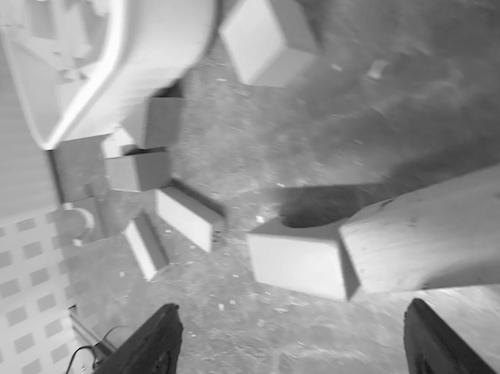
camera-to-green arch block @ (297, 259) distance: 134 millimeters
